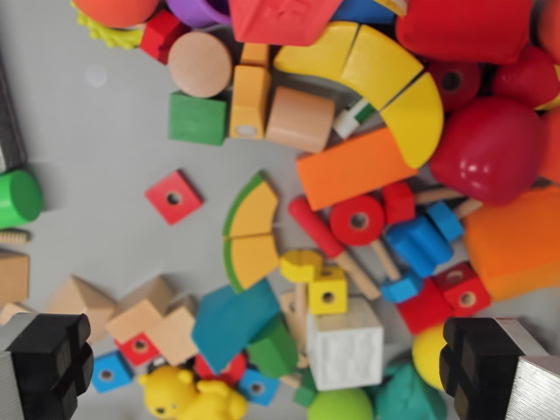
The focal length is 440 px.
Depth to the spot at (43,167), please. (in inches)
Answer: It's about 14.6 in away.
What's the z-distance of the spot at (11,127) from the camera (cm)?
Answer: The spot at (11,127) sits about 35.3 cm away.
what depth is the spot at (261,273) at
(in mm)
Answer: Somewhere near 385 mm.
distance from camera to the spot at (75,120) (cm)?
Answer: Close to 36.1 cm.
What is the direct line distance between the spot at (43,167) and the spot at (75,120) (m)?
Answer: Roughly 0.050 m in a straight line.
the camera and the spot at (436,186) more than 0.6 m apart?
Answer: no
